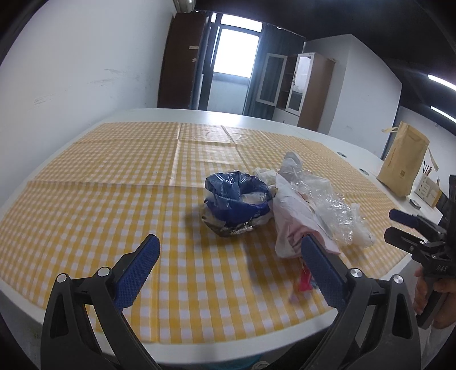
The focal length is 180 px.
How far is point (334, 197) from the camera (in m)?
0.261
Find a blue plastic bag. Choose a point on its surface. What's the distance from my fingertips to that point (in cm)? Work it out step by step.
Where the fingertips would meet: pixel (229, 234), depth ≈ 13.1 cm
Blue plastic bag: pixel (227, 206), depth ≈ 22.4 cm
Forward = object depth − fingertip depth = 22.4 − 13.1 = 9.3 cm
Right of the fingertips ≈ -0.3 cm
Down from the fingertips ≈ -1.3 cm
Total distance = √(forward² + right² + down²) = √(9.3² + (-0.3)² + (-1.3)²) = 9.4 cm
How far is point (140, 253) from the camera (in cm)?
8.6
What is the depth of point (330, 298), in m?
0.066
